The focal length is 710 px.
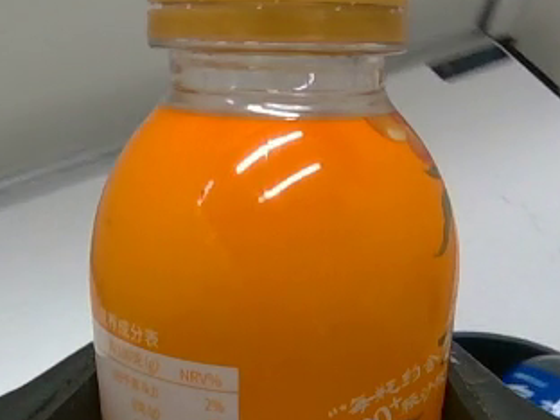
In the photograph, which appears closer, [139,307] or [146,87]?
[139,307]

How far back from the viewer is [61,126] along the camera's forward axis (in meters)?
0.698

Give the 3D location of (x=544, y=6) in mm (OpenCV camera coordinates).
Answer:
(341, -261, 920)

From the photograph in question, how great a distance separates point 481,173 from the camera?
746 mm

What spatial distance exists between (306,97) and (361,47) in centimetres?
1.0

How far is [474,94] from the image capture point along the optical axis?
831mm

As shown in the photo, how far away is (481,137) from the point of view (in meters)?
0.783

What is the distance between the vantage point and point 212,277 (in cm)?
9.0

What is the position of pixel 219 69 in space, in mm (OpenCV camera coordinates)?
(-8, -19, 100)

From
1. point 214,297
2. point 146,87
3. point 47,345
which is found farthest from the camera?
point 146,87

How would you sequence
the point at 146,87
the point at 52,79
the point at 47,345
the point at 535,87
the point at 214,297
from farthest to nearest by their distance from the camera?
the point at 535,87 → the point at 146,87 → the point at 52,79 → the point at 47,345 → the point at 214,297

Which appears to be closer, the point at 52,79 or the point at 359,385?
the point at 359,385

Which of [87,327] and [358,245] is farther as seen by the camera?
[87,327]

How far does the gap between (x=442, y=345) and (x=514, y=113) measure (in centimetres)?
75.9

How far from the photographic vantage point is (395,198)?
0.098m

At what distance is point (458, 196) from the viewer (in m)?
0.721

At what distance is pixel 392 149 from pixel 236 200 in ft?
0.081

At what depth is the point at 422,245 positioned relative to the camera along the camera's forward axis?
0.325ft

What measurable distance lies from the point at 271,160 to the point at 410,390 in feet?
0.128

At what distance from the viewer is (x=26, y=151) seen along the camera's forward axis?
0.694 metres

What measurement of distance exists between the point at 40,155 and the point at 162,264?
654 mm

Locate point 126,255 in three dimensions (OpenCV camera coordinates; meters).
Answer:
(-0.021, 0.006, 0.097)

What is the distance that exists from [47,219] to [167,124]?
0.588m
